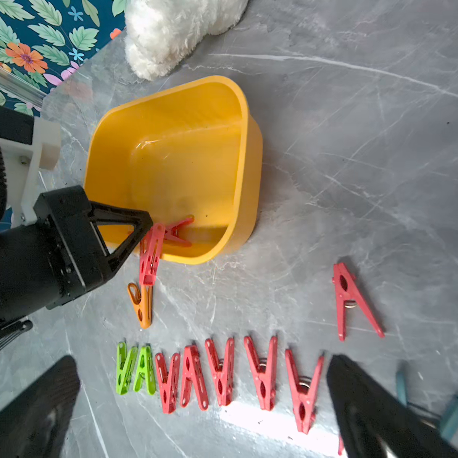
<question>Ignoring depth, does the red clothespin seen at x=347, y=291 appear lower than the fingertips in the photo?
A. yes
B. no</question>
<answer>B.</answer>
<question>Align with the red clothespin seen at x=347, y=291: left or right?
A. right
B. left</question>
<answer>A.</answer>
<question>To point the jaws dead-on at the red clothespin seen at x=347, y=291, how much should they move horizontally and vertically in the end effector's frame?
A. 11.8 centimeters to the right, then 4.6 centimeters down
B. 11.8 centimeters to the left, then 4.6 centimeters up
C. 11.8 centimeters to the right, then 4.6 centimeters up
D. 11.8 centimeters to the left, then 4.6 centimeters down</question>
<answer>A.</answer>
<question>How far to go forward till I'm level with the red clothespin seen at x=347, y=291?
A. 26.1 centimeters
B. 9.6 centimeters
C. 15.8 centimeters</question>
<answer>B.</answer>
